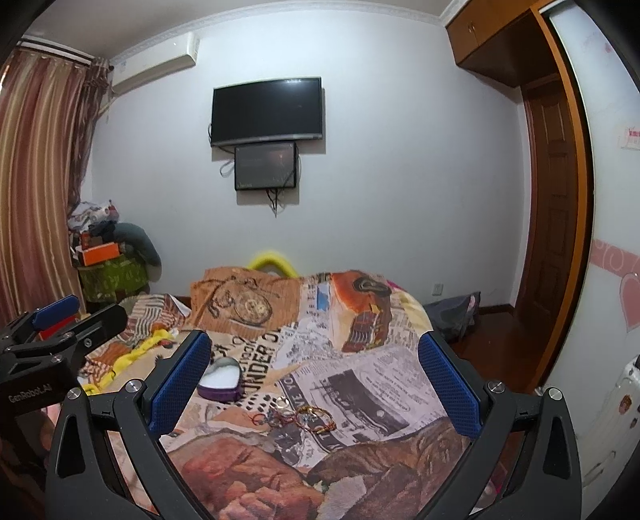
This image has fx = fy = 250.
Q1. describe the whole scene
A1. It's a bedroom with a patterned bedspread in front, holding some jewelry and a small heart-shaped box. The far wall has a TV, a dark panel under it and an air conditioner, with striped curtains on the left and a wooden door on the right. Black gripper jaws with blue pads come in from the bottom of the frame.

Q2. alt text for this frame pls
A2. A gripper with blue pads reaches over a bed with a printed cover, with jewelry lying on it and a TV on the wall behind.

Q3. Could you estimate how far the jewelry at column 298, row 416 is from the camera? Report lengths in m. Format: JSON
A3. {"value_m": 0.31}

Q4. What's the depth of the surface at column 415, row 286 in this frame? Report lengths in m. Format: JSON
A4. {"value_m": 1.68}

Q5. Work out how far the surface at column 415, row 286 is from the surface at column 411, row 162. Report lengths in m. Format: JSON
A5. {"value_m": 0.87}

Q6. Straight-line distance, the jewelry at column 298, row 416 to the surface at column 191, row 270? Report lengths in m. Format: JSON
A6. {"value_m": 1.64}

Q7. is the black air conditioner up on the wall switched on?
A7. The air conditioner is white, not black, and you can't tell from the photo if it's on.

